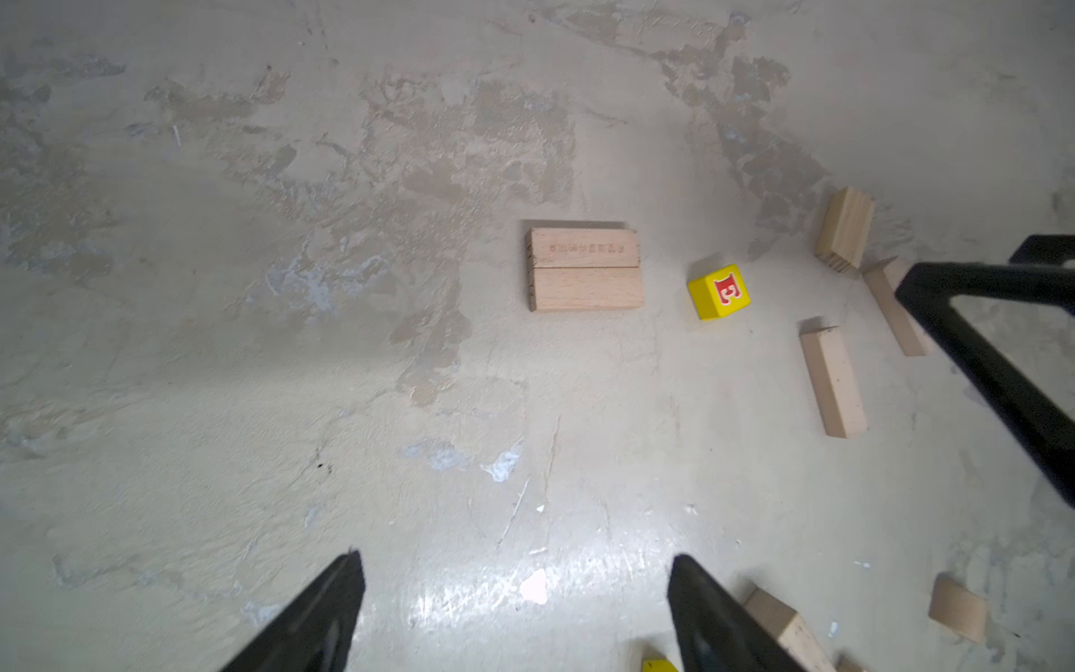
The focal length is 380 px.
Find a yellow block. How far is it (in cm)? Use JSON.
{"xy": [718, 290], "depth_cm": 25.9}
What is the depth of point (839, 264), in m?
0.30
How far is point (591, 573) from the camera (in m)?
0.23
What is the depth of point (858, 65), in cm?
34.8
